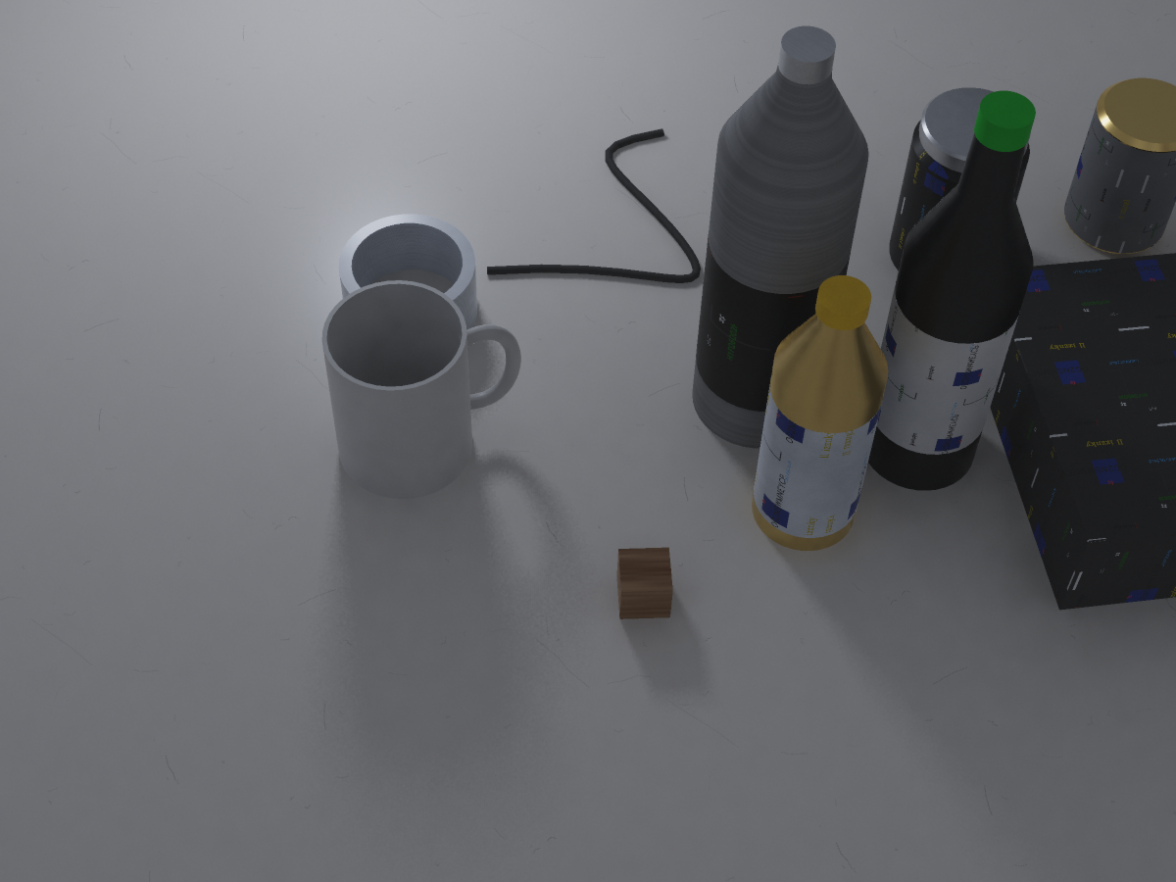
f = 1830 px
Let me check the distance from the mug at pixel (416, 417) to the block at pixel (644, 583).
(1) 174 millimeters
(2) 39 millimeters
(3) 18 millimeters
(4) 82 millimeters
1
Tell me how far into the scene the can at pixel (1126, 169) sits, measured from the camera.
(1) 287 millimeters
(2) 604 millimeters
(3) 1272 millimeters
3
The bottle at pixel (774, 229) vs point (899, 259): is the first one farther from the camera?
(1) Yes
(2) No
2
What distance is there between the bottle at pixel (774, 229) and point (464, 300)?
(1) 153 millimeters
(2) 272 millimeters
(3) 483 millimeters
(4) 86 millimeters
2
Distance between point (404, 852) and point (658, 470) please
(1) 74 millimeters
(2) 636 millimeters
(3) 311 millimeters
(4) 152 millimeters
3
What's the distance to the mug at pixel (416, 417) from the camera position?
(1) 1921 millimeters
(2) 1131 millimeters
2
